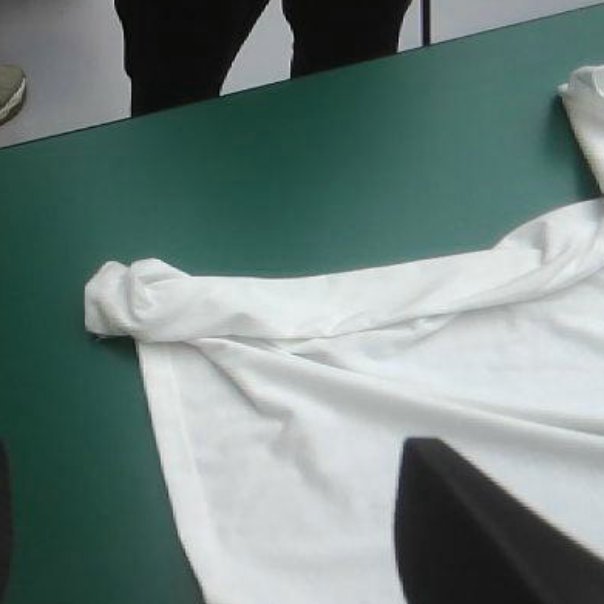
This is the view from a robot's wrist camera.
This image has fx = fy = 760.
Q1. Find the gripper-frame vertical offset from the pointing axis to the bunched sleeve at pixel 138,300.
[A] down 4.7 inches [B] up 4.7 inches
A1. A

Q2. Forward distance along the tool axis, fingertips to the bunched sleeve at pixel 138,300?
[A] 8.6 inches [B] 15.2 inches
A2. B

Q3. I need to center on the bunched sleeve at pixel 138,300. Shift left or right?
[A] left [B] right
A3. A

